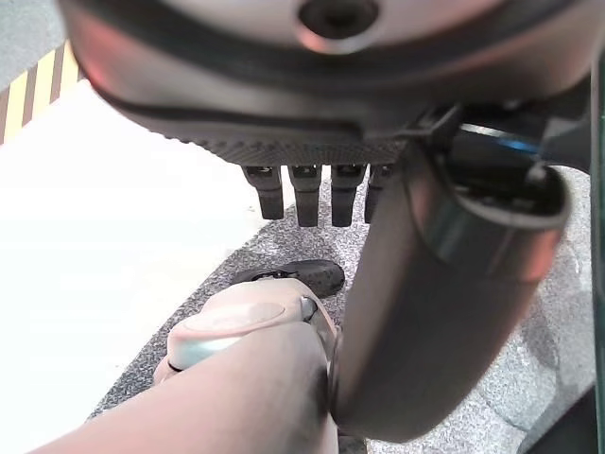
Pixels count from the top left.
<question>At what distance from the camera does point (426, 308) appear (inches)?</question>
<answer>3 inches</answer>
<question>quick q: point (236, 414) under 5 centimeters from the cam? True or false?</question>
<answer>False</answer>
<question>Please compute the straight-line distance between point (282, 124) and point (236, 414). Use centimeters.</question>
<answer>9 centimeters</answer>
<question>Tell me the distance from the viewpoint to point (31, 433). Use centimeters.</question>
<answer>43 centimeters</answer>
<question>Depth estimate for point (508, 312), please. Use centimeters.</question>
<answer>7 centimeters</answer>
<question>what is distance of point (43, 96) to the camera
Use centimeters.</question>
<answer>49 centimeters</answer>
